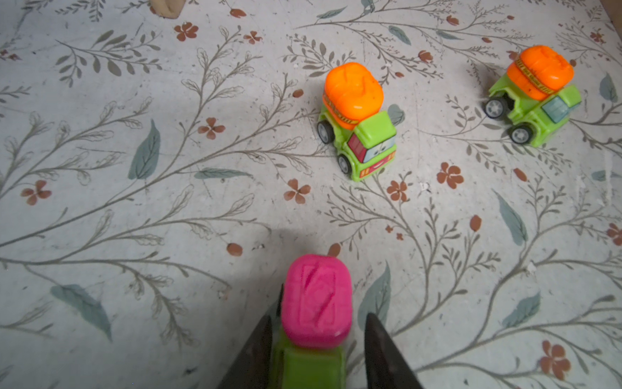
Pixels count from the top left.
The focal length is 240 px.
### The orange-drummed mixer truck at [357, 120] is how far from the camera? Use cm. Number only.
11.7

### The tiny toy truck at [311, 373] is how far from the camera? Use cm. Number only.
7.7

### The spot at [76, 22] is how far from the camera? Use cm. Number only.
16.2

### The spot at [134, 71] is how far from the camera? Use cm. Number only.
15.2

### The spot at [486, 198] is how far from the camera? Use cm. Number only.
13.9

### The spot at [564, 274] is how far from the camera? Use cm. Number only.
12.6

